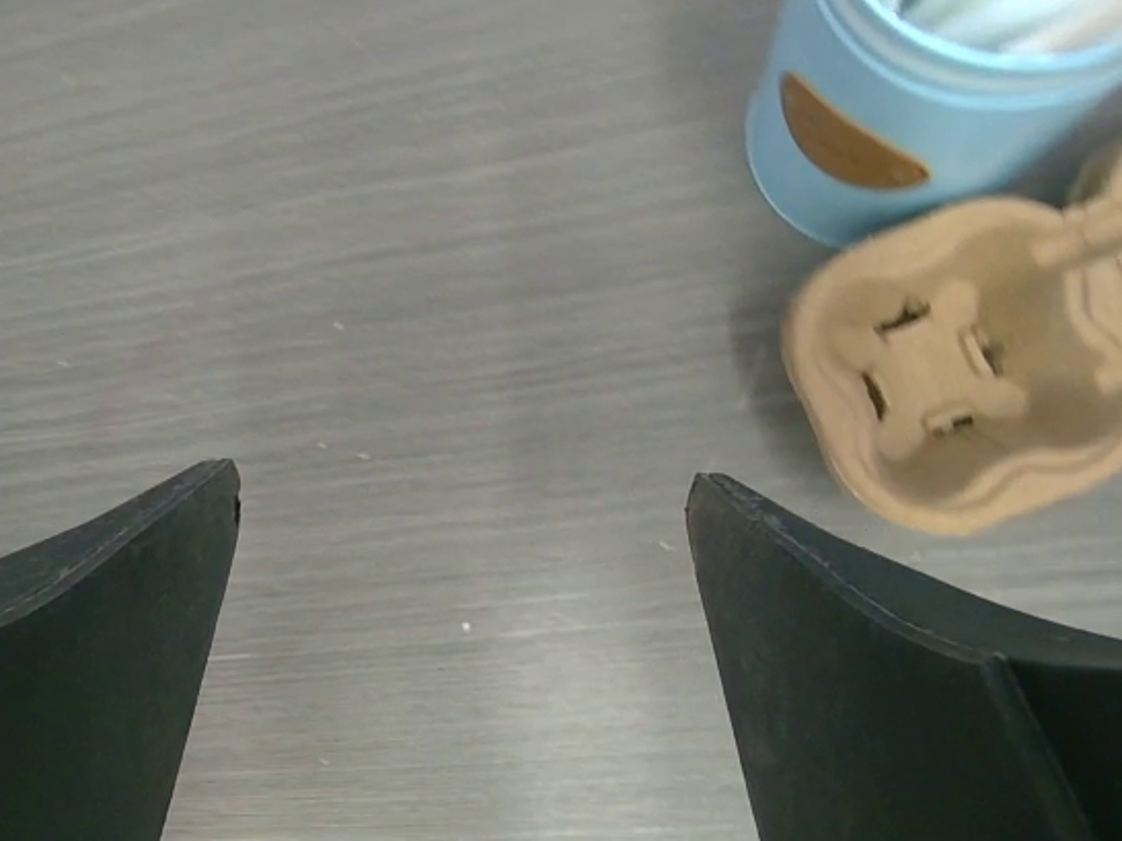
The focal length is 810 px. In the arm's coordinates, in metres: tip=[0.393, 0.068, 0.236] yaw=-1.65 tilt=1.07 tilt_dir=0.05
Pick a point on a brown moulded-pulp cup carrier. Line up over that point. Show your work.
Brown moulded-pulp cup carrier: pixel (956, 348)
Going straight down, the gripper lands at: (580, 522)
Offset right in the image: about 0.149 m
Offset up in the image: about 0.065 m
Image right, in the arm's axes = (cos(yaw), sin(yaw)) = (cos(-1.65), sin(-1.65)) = (-0.079, -0.997)
Image up, in the arm's axes = (-sin(yaw), cos(yaw)) = (0.997, -0.079)
Move = offset right * image right + offset up * image up = 0.149 * (-0.079, -0.997) + 0.065 * (0.997, -0.079) = (0.053, -0.154) m
Target = tip + move = (0.393, 0.068) + (0.053, -0.154) = (0.446, -0.086) m
Distance to move = sqrt(0.053^2 + (-0.154)^2) = 0.163 m
Lined up before moving (within 0.02 m)? 0.163 >= 0.02, so no
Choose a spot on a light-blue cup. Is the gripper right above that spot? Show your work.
Light-blue cup: pixel (878, 122)
Going straight down, the gripper lands at: (580, 522)
Offset right in the image: about 0.105 m
Offset up in the image: about 0.117 m
Image right, in the arm's axes = (cos(yaw), sin(yaw)) = (cos(-1.65), sin(-1.65)) = (-0.079, -0.997)
Image up, in the arm's axes = (-sin(yaw), cos(yaw)) = (0.997, -0.079)
Move = offset right * image right + offset up * image up = 0.105 * (-0.079, -0.997) + 0.117 * (0.997, -0.079) = (0.108, -0.114) m
Target = tip + move = (0.393, 0.068) + (0.108, -0.114) = (0.501, -0.046) m
Distance to move = sqrt(0.108^2 + (-0.114)^2) = 0.157 m
Lined up (within 0.02 m)? 0.157 >= 0.02, so no
